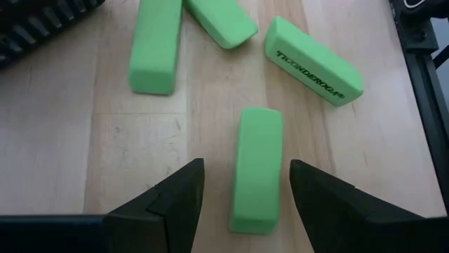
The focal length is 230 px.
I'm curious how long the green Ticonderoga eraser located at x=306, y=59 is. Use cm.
5.8 centimetres
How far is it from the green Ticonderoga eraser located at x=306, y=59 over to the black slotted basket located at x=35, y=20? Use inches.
4.9 inches
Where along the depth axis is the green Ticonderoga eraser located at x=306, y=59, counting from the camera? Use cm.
11.4 centimetres
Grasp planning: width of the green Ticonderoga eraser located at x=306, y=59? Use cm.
2.1 centimetres
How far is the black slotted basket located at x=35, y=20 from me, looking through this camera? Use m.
0.096 metres
